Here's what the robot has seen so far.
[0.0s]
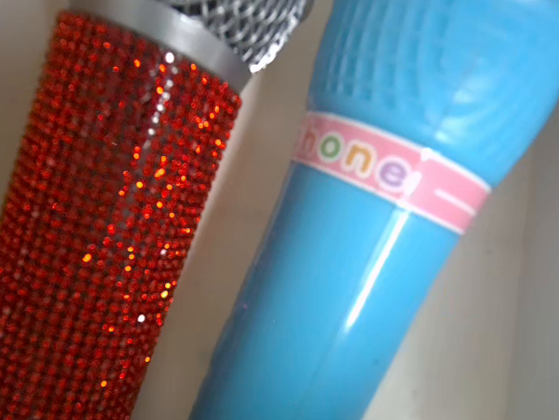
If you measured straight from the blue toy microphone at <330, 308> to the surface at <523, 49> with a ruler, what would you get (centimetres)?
About 4.6 cm.
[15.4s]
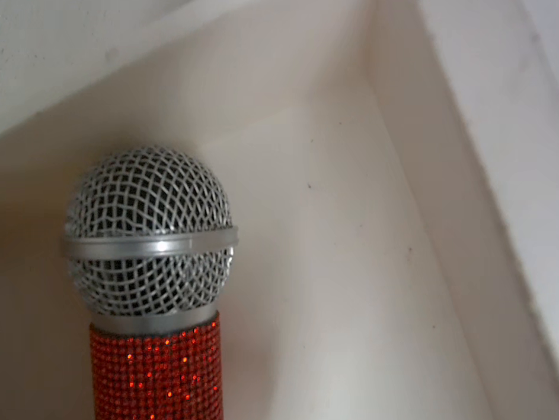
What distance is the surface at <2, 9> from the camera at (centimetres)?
About 26.2 cm.
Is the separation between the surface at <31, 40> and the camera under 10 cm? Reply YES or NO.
NO.
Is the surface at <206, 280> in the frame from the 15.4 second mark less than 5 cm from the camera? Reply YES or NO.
NO.
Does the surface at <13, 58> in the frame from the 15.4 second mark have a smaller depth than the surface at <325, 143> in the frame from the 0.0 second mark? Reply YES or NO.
NO.
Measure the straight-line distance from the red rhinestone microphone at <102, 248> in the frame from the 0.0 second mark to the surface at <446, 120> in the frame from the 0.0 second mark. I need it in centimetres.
About 6.0 cm.
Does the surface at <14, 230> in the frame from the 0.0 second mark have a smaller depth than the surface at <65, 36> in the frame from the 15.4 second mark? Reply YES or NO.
YES.
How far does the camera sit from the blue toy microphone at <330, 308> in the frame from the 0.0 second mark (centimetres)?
About 6.7 cm.
